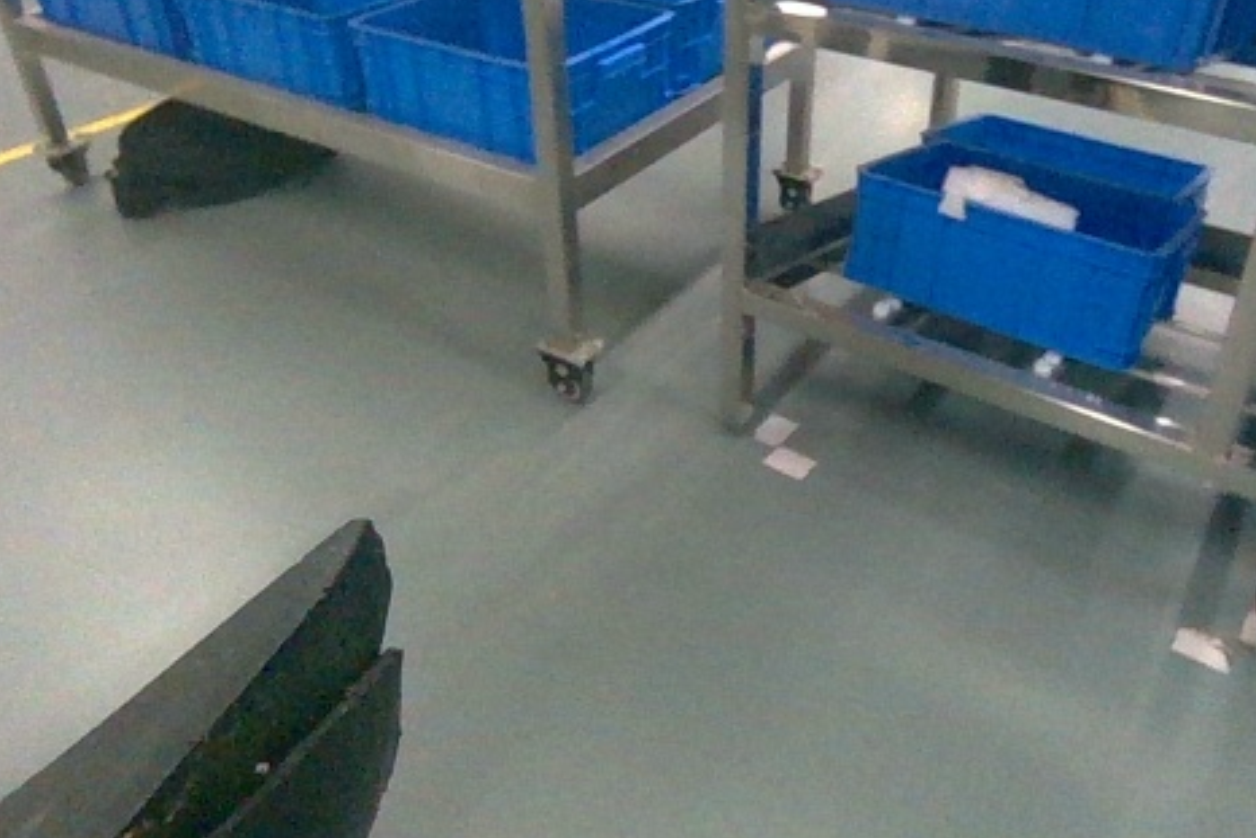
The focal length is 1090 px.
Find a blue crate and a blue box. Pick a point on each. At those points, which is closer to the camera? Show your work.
Blue crate: at (443, 57), depth ≈ 163.4 cm
Blue box: at (1084, 295), depth ≈ 138.2 cm
Compare the depths: 138.2 < 163.4
Answer: blue box
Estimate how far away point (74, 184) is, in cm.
246.9
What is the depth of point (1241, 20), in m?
1.272
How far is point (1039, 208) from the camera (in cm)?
141.0
